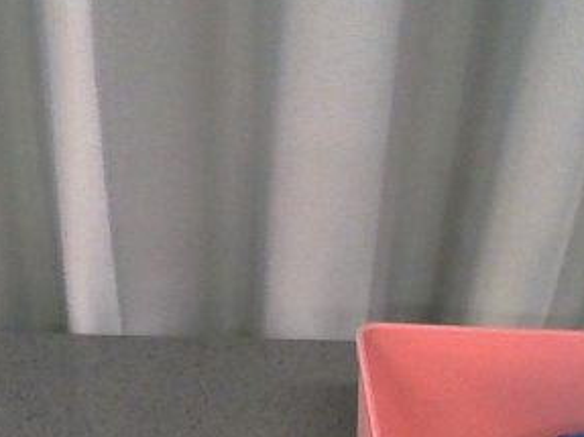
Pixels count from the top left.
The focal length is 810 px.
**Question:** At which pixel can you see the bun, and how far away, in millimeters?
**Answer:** There isn't a bun in this view.

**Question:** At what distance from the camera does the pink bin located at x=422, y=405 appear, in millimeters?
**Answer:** 513 millimetres.

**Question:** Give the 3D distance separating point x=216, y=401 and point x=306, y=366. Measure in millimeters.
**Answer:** 85 millimetres.

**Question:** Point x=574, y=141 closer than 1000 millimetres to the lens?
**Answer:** Yes.

